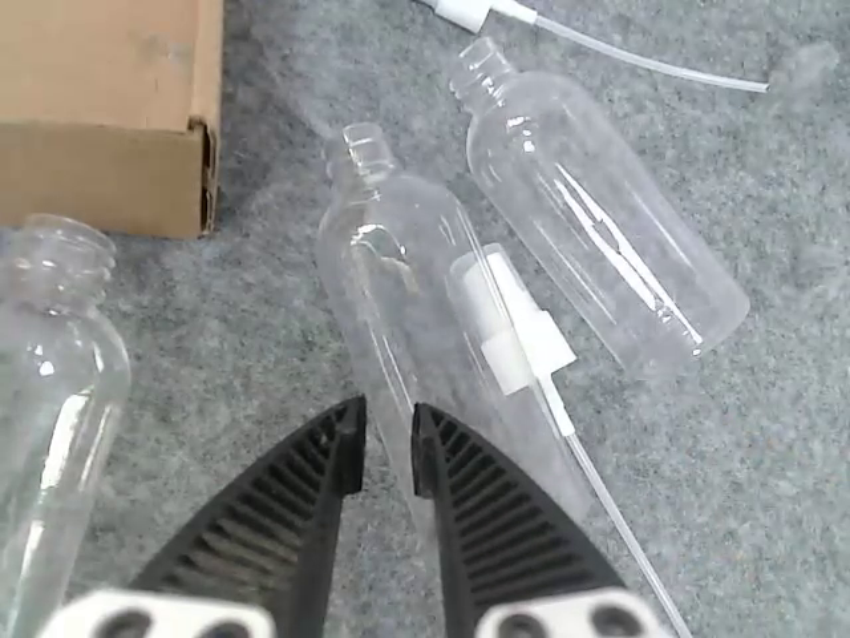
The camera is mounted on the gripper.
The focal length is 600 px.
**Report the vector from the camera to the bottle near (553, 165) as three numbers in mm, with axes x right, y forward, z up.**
[40, 206, 53]

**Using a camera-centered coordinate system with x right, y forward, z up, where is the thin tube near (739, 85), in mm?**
[124, 247, 96]

